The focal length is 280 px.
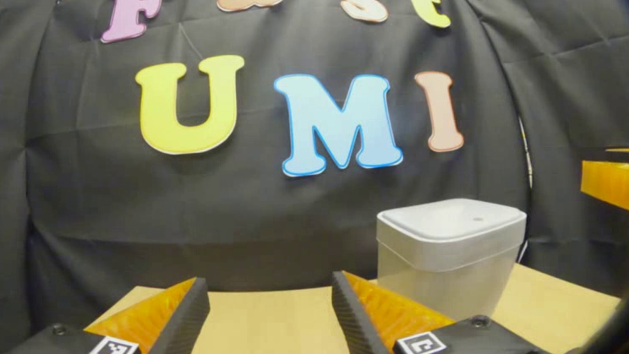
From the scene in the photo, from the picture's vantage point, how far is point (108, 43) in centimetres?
58.3

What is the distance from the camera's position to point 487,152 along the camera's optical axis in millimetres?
852

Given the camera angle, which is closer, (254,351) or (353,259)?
(254,351)

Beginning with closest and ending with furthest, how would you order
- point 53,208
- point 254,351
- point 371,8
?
point 254,351 < point 53,208 < point 371,8

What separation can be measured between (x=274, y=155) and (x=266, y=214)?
0.177 meters

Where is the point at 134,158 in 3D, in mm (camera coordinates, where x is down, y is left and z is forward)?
(-53, 484, 613)

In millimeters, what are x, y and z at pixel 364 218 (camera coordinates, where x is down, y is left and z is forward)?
(130, -143, 742)

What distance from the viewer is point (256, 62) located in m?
0.689

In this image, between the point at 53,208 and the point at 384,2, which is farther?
the point at 384,2

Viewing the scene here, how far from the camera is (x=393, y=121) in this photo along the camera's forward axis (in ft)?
2.503

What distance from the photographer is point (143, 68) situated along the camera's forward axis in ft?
2.046

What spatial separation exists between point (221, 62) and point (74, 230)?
0.737 metres

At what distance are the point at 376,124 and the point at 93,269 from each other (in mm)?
987

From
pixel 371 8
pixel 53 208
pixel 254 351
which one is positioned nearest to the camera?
pixel 254 351

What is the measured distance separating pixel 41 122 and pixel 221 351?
3.056 feet

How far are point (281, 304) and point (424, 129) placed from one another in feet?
2.294

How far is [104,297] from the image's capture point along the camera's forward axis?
1.920ft

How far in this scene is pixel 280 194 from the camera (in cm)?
69.8

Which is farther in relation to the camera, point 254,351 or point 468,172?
point 468,172

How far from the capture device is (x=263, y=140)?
0.695m

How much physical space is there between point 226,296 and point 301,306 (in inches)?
8.33

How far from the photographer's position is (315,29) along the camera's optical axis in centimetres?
71.3

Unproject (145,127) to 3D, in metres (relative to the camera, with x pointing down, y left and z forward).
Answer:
(-0.150, 0.445, 0.609)
